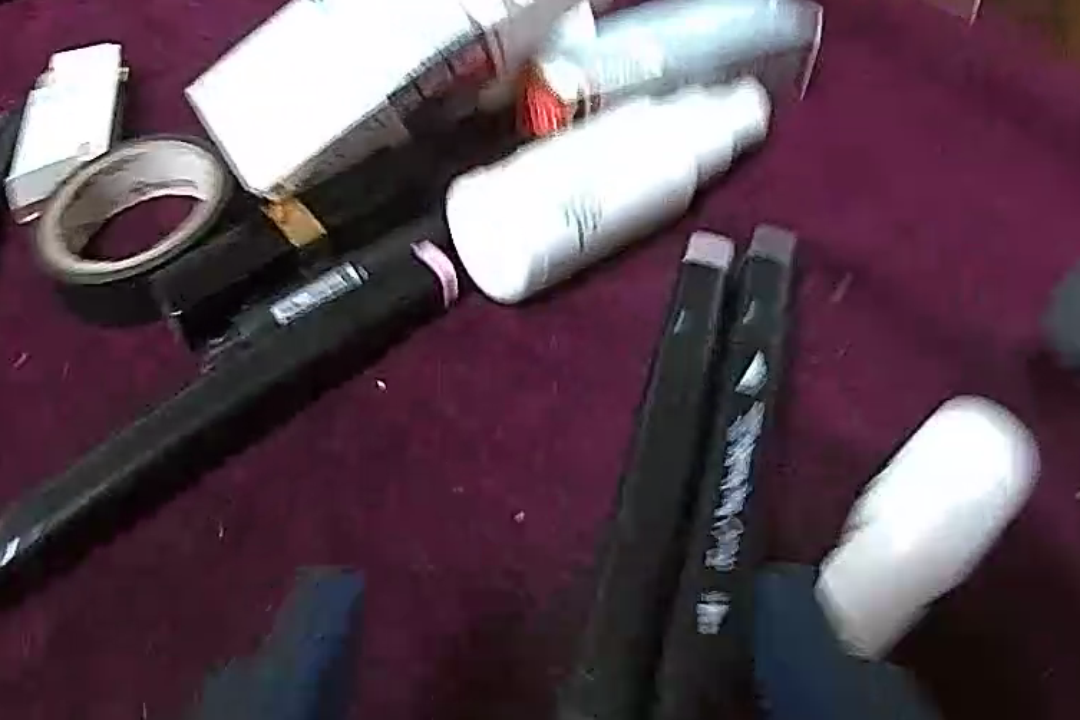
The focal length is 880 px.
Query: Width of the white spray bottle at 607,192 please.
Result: 1.3in
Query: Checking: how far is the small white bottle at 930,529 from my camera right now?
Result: 6.3in
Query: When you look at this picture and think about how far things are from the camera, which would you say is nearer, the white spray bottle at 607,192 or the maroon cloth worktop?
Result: the white spray bottle
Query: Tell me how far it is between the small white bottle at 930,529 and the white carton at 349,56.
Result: 6.5in
